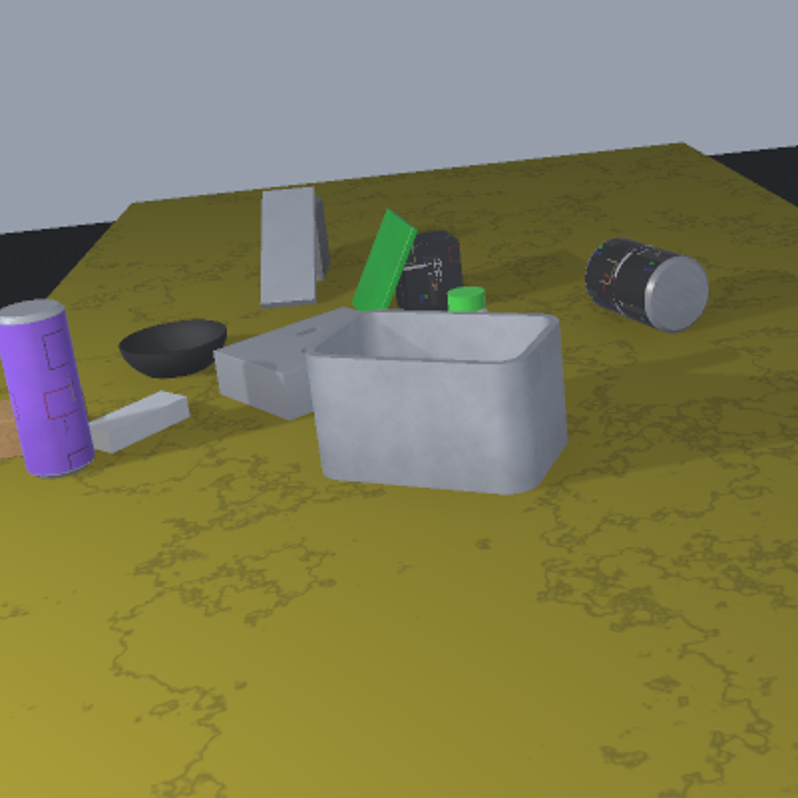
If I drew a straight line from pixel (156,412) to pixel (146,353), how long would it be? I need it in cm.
19.6cm

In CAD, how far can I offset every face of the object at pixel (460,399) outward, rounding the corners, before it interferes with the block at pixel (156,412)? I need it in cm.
17.1cm

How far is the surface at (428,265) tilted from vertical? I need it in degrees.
0°

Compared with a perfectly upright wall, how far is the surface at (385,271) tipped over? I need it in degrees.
27°

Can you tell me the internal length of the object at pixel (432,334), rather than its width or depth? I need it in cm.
15.9cm

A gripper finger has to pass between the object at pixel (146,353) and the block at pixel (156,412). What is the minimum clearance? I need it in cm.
6.8cm

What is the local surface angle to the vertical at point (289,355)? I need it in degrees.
90°

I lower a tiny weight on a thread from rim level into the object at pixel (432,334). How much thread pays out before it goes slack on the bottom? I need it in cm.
9.1cm

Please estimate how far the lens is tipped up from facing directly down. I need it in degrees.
69°

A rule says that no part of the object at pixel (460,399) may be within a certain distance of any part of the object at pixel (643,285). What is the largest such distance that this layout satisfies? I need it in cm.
21.7cm

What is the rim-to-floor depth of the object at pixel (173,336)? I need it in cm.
2.6cm

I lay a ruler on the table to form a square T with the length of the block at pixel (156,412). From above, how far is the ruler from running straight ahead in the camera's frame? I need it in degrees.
51°

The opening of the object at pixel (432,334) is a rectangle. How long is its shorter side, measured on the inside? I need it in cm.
9.8cm

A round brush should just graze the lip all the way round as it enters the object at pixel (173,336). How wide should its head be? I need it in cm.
10.1cm

